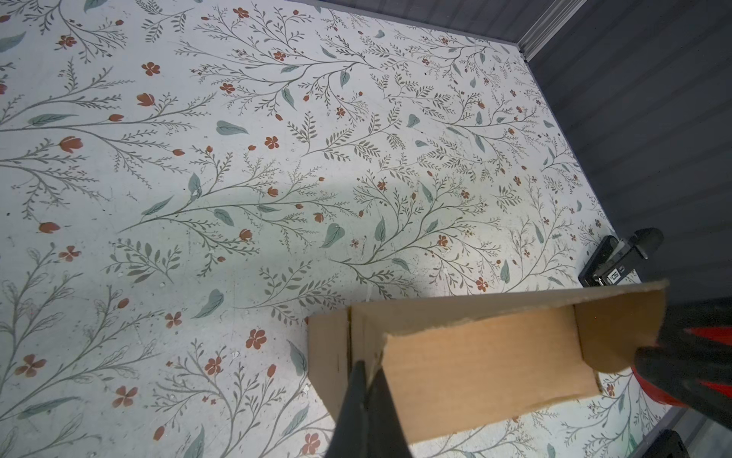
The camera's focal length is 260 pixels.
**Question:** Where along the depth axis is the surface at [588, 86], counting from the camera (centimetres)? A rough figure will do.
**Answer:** 57 centimetres

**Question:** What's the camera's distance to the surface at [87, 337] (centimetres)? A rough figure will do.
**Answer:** 19 centimetres

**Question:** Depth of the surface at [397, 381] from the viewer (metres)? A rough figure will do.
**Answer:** 0.11 metres

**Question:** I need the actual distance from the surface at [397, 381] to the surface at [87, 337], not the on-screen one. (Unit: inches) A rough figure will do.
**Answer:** 9 inches

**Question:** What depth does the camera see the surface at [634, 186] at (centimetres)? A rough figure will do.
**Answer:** 52 centimetres

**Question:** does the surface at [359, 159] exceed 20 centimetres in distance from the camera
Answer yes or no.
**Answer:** yes

